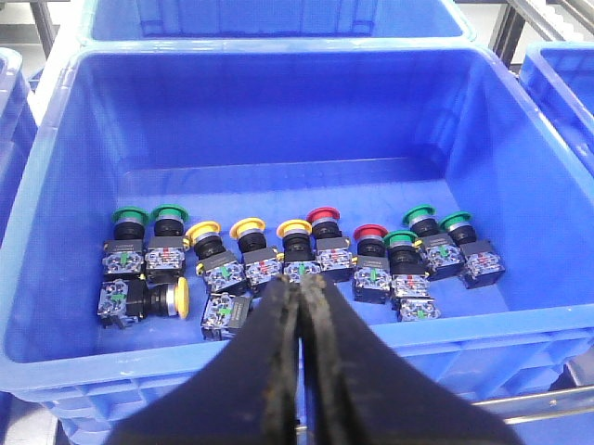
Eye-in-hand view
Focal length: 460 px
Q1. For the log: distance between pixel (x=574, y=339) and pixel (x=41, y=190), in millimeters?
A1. About 377 millimeters.

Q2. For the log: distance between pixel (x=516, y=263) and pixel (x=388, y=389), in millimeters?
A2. About 437 millimeters.

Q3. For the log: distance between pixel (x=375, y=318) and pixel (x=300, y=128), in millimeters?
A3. About 230 millimeters.

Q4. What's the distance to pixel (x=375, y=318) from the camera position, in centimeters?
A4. That's 44.7 centimeters.

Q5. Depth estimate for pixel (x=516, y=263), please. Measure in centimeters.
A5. It's about 45.0 centimeters away.

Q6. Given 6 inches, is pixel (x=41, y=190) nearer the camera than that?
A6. Nope

